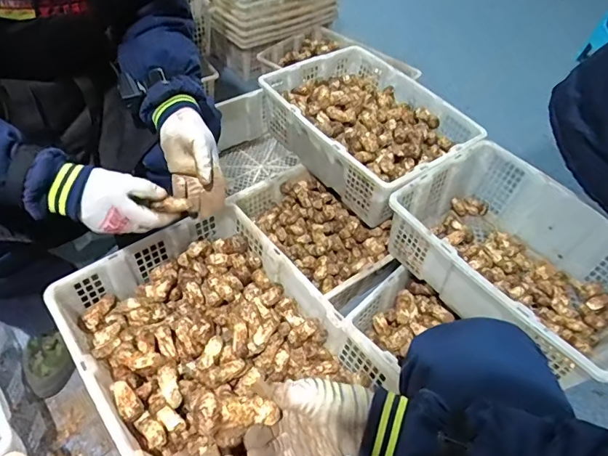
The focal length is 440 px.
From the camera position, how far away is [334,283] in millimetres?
1034

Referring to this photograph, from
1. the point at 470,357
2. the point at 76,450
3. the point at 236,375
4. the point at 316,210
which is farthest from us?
the point at 316,210

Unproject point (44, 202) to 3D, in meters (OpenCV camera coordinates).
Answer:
(-0.337, -0.034, 0.578)

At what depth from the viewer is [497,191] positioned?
3.491 ft

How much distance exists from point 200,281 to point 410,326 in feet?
1.503

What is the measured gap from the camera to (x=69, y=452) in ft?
2.769

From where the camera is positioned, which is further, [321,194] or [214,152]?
[321,194]

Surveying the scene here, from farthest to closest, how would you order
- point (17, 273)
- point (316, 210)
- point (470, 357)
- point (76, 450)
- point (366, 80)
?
point (366, 80) > point (316, 210) > point (76, 450) > point (17, 273) > point (470, 357)

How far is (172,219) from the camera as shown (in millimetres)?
672

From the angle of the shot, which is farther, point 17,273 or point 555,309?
point 555,309

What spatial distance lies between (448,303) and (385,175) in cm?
31.0

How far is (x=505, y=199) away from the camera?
105.8 cm

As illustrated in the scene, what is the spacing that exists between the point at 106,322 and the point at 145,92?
0.387 metres

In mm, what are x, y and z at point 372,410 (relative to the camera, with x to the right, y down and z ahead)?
(70, 188, 456)

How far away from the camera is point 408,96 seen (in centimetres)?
123.3

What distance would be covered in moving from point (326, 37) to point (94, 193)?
1.399m

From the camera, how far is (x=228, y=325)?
0.735 m

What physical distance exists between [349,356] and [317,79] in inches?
32.58

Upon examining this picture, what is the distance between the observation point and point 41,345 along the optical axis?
89.6cm

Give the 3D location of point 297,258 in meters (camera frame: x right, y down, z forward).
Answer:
(-0.016, 0.072, 1.030)

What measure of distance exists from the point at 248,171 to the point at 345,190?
1.343ft

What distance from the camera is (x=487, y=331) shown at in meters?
0.576

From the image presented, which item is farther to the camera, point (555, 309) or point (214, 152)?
point (555, 309)
